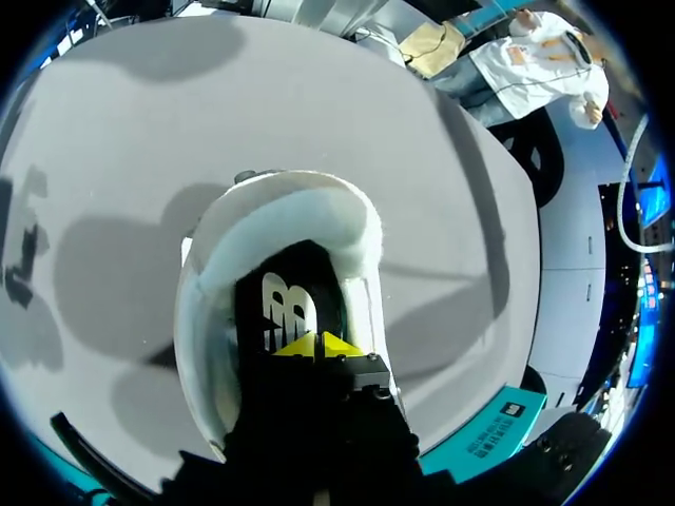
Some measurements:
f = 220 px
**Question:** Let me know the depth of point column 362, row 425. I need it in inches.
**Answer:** approximately 2.0 in

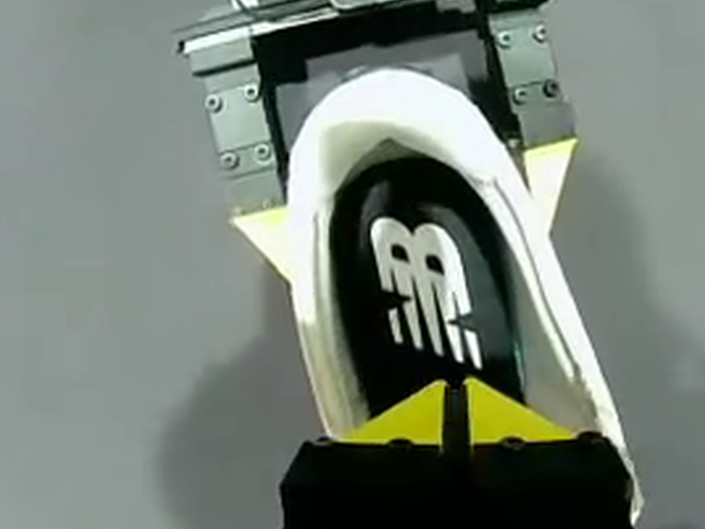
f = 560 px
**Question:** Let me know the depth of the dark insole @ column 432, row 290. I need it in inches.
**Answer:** approximately 7.6 in

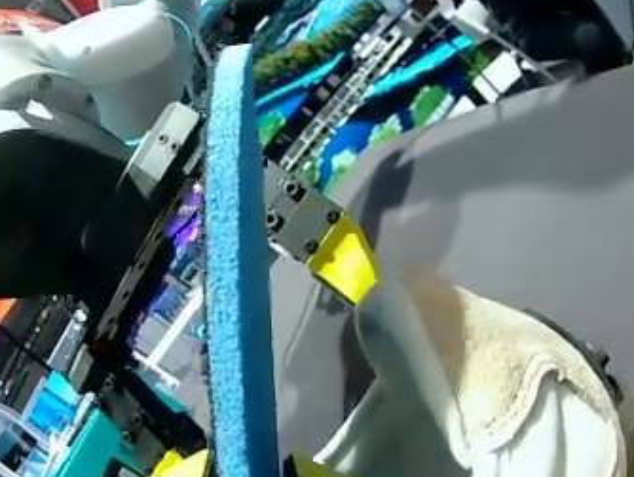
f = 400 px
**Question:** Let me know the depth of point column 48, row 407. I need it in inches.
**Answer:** approximately 166.3 in

